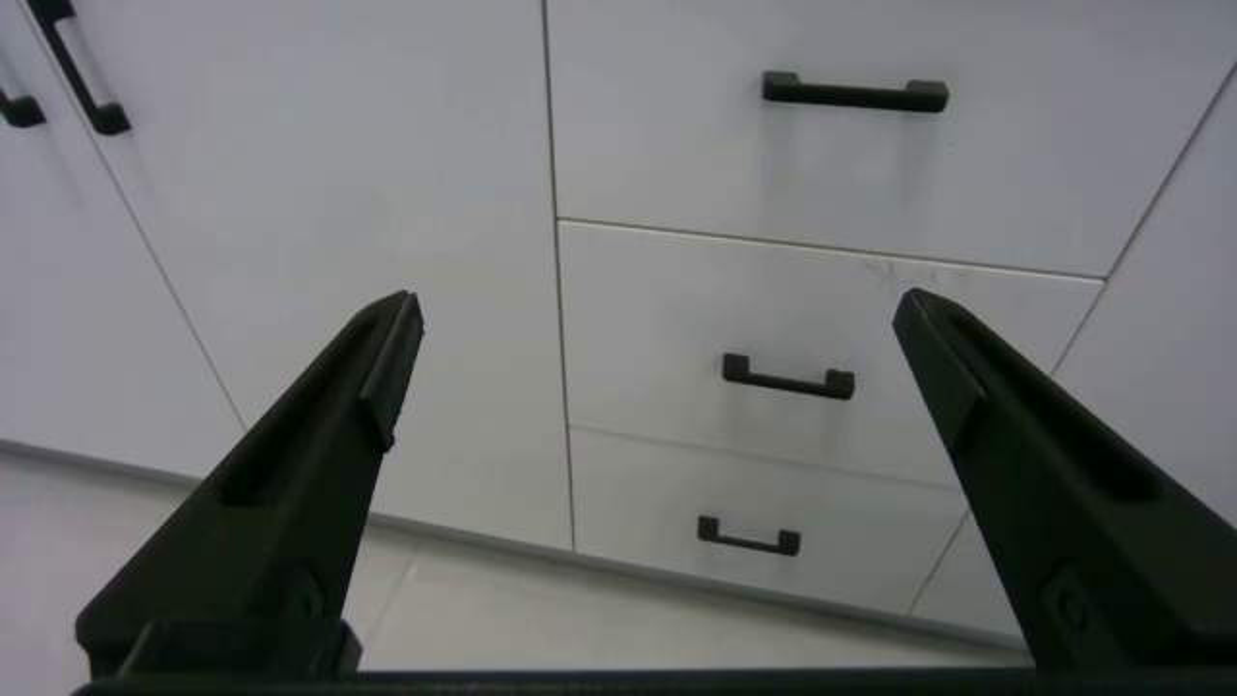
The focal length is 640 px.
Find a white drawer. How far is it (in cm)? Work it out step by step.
Pixel: (874, 524)
Opposite edges: (574, 493), (940, 554)
Span in pixels = sqrt((940 - 574)**2 + (554 - 493)**2) = 371 px
Physical span ~ 36.0 cm
Depth = focal length * physical span / span in pixels = 640 * 36.0 / 371 = 62.1 cm
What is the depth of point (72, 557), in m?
0.818
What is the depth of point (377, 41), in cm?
41.2
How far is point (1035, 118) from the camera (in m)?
0.368
